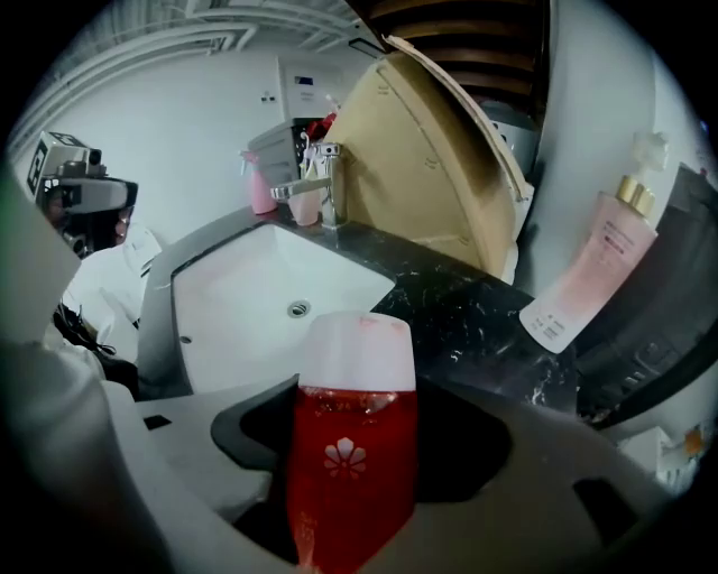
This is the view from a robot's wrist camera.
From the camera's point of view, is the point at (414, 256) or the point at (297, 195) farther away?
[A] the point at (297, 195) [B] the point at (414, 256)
A
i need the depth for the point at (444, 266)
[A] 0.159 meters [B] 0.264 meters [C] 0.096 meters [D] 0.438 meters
B
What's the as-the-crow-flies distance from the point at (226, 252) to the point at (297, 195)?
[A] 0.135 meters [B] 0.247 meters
B
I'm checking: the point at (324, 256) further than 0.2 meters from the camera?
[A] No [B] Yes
B
